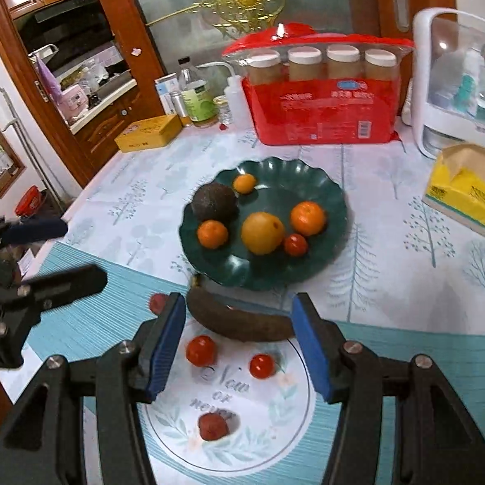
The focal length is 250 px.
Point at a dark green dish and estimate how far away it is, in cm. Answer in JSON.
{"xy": [286, 183], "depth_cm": 39.9}
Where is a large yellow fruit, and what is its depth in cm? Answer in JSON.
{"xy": [263, 232], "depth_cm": 29.9}
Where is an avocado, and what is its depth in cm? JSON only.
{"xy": [215, 200], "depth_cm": 34.6}
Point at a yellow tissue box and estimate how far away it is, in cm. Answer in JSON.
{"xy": [151, 133], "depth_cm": 58.8}
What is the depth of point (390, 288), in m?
0.26
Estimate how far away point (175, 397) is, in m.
0.24
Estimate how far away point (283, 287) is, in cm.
29.9
